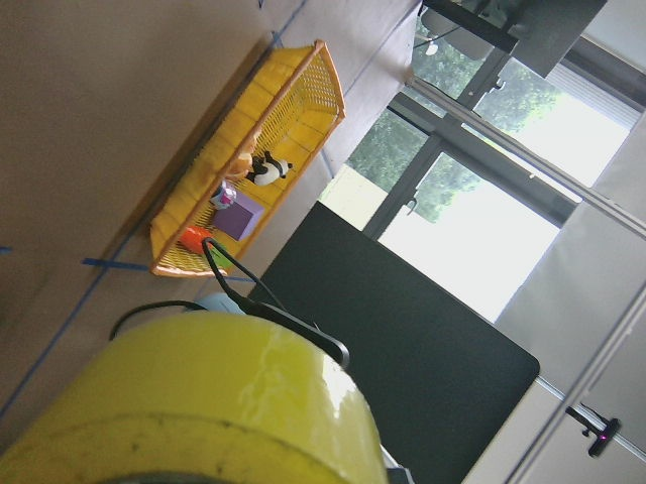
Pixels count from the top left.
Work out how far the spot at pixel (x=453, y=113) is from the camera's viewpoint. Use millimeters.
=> Roughly 1404 millimeters from the viewpoint.
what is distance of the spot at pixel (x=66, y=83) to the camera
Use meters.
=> It's roughly 0.411 meters from the lens.
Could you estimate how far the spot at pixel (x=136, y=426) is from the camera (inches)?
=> The depth is 5.8 inches.
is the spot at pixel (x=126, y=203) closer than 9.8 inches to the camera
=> no
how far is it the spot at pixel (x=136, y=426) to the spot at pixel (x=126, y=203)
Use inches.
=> They're about 20.1 inches apart.
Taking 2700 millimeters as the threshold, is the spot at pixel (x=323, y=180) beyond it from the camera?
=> no
